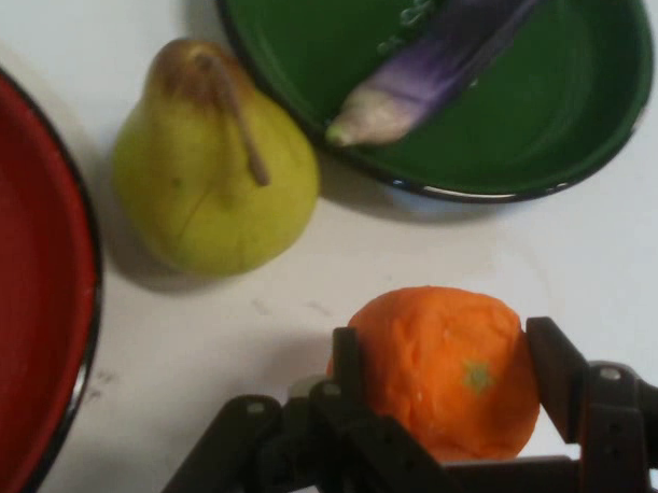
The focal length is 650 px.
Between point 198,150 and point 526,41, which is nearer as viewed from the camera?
point 198,150

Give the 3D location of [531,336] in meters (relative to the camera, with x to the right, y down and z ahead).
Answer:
(0.053, 0.024, 0.172)

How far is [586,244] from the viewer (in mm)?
316

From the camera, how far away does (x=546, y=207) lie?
318 mm

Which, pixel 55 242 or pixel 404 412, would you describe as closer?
pixel 404 412

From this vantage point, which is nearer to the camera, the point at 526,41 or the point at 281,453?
the point at 281,453

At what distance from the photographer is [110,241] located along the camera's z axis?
260 mm

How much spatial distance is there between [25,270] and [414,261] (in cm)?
15.8

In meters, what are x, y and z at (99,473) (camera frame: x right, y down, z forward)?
(-0.081, 0.081, 0.233)

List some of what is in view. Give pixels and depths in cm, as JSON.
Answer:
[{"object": "orange fruit", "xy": [448, 367], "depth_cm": 16.1}, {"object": "green plate", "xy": [583, 108], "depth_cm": 33.1}, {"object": "purple eggplant", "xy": [443, 64], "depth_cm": 28.4}, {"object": "yellow-green pear", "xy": [208, 166], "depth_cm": 20.3}, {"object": "red plate", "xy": [23, 312], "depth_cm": 23.7}]

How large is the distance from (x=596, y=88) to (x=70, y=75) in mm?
252

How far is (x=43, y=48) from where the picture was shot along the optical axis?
28.1 cm

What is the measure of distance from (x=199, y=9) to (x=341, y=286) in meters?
0.15

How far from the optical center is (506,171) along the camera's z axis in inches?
12.10

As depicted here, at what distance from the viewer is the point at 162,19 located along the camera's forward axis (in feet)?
0.98

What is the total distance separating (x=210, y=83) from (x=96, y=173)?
9.7 cm

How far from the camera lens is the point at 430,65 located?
11.11 inches

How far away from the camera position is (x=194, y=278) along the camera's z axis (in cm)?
26.4
